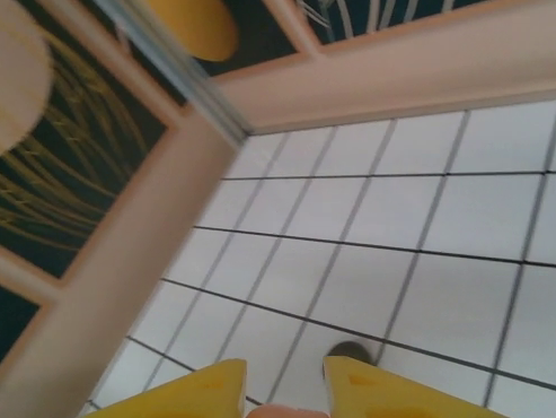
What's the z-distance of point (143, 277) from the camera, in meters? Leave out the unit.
0.747
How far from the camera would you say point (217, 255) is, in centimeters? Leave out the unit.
65.9
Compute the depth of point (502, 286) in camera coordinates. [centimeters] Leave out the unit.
38.6
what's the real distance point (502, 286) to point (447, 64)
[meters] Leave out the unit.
0.288
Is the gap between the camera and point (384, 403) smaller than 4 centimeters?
Nope
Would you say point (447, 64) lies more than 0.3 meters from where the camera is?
Yep
